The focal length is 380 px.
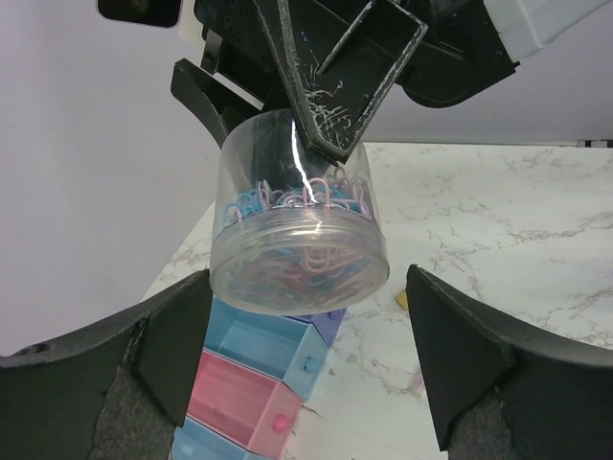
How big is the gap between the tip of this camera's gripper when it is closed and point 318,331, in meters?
0.337

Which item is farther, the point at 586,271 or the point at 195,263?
the point at 195,263

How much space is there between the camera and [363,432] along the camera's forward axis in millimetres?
428

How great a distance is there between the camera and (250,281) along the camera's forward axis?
12.3cm

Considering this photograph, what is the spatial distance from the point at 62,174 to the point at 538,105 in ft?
2.552

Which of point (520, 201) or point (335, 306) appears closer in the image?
point (335, 306)

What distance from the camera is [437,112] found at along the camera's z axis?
0.737 meters

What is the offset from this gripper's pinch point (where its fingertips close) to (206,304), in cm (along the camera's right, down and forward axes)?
(-3.8, 0.9, -0.8)

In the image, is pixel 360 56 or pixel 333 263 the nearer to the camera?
pixel 333 263

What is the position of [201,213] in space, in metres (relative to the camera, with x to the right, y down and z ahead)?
(-0.232, -0.038, 0.790)

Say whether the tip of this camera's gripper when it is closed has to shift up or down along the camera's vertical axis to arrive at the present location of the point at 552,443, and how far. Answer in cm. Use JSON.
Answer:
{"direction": "down", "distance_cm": 1.8}

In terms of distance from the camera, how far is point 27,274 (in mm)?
526

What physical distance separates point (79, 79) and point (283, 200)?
1.936ft

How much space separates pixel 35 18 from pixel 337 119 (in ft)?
1.902

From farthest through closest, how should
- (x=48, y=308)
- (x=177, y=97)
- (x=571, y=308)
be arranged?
(x=48, y=308)
(x=571, y=308)
(x=177, y=97)

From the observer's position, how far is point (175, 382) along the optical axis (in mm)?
110

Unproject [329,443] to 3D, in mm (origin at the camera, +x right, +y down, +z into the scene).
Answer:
(21, 246, 432)

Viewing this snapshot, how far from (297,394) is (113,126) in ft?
1.637

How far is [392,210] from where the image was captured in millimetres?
632

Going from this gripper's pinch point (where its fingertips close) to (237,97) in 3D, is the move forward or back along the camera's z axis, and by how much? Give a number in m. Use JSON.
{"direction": "forward", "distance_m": 0.055}

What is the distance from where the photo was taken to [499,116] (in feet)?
2.256

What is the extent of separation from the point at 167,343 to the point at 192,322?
0.074 ft

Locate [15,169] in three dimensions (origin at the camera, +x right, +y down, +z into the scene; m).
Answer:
(-0.396, -0.083, 0.496)

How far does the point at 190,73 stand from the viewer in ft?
0.655

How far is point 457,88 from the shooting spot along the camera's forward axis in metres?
0.239

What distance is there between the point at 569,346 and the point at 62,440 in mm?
97

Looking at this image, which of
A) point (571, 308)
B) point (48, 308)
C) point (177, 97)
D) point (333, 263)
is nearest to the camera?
point (333, 263)
